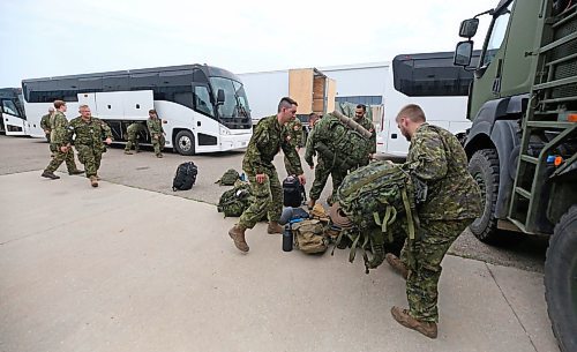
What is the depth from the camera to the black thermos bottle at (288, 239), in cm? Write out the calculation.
Edge pixels: (287, 223), (287, 251)
Actual span across the view ~ 30.7 cm
Span in pixels = 251 - 223 = 28 px
Focal length ~ 300 px
Depth = focal length * actual span / span in pixels = 300 * 30.7 / 28 = 328.9 cm
